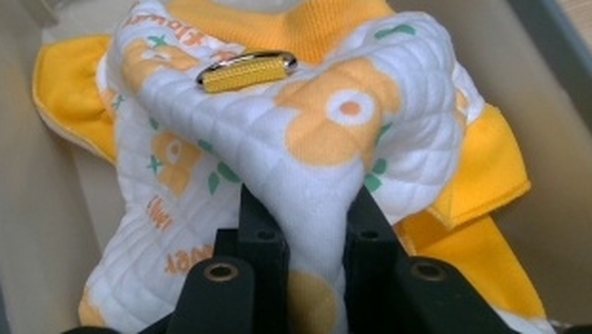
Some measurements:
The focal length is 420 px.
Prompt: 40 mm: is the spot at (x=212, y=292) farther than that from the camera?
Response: Yes.

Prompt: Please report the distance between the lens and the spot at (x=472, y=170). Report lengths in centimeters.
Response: 16 cm.

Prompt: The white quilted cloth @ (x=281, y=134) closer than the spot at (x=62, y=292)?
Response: Yes.

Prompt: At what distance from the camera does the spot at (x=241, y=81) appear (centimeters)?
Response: 11 cm.

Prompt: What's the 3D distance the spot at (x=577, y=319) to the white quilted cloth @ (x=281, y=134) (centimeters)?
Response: 15 cm.

